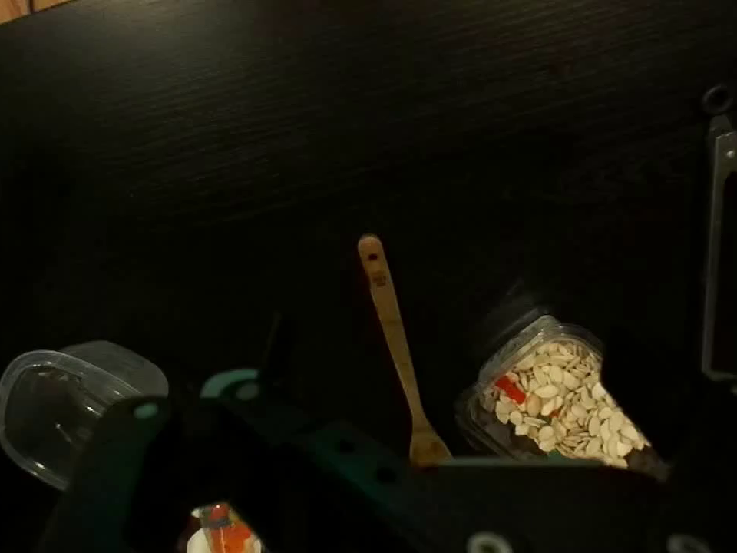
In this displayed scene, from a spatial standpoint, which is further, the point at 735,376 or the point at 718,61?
the point at 735,376

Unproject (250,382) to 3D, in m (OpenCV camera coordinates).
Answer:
(-0.025, 0.022, 0.119)

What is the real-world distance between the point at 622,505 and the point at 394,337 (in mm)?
453

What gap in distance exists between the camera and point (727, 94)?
433 mm

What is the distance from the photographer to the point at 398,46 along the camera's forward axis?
44.6 centimetres

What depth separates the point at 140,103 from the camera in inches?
19.22

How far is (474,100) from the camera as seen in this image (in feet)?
1.495

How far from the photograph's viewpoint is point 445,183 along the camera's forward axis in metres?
0.484

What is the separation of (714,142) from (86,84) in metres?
0.518

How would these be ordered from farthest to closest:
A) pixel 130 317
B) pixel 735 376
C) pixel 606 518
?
1. pixel 130 317
2. pixel 735 376
3. pixel 606 518

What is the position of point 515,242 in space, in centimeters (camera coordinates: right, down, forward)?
(12.8, -3.0, 49.7)

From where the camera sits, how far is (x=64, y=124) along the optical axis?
504 mm

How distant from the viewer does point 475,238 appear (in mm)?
500

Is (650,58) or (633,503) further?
(650,58)

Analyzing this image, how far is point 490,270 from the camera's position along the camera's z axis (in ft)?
1.673

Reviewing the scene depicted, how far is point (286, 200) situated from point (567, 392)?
0.307 m

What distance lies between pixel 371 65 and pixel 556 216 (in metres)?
0.199

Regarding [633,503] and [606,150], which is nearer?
[633,503]

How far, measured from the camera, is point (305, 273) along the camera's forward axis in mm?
533

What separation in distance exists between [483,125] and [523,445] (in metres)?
0.292

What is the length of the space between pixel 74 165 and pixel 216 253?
0.156m

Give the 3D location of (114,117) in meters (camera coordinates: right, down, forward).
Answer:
(-0.227, -0.143, 0.496)

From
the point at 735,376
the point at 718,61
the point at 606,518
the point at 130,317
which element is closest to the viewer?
the point at 606,518
